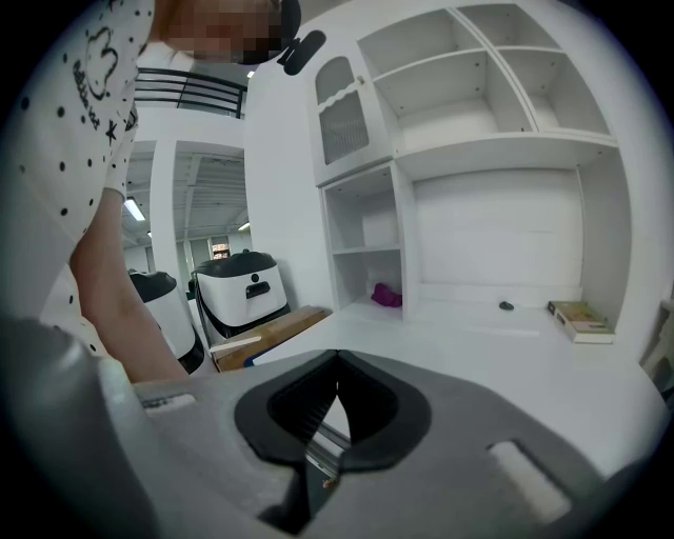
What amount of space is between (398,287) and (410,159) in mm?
504

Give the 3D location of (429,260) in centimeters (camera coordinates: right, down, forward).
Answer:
(35.8, -3.7, 58.7)

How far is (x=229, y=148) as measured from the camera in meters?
1.331

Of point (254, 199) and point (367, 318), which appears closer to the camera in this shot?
point (367, 318)

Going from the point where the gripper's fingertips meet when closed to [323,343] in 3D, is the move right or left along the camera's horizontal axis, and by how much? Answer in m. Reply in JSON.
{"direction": "left", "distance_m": 0.037}

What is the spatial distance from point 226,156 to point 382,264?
2162 millimetres

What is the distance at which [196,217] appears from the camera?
11.218 ft

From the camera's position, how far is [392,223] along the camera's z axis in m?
0.655

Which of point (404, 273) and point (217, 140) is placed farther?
point (217, 140)

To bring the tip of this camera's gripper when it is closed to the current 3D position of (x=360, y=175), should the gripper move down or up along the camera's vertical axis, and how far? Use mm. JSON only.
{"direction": "up", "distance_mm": 342}

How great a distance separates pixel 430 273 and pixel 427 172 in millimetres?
381

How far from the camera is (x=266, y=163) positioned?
1.153 meters

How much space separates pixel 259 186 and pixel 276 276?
0.906 metres

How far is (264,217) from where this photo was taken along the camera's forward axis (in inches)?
51.47

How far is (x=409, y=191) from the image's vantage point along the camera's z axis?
0.481 m

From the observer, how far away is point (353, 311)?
0.606 meters

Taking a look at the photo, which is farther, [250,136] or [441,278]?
[250,136]

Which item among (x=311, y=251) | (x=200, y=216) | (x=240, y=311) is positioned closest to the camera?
(x=240, y=311)

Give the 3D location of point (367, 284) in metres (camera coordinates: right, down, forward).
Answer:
(0.136, 0.074, 0.774)

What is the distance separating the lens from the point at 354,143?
41.6 centimetres

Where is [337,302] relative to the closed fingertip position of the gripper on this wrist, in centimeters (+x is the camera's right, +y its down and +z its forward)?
(0.0, 7.5, 50.4)

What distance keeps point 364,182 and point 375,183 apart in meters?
0.044

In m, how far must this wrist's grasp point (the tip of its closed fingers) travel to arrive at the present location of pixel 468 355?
0.371

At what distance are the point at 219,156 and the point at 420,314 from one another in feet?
7.982

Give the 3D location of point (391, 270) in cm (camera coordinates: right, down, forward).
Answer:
(23.3, 0.1, 69.8)

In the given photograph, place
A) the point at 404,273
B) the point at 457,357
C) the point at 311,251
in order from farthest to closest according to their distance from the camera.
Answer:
1. the point at 311,251
2. the point at 404,273
3. the point at 457,357

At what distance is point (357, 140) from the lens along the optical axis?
40.7 centimetres
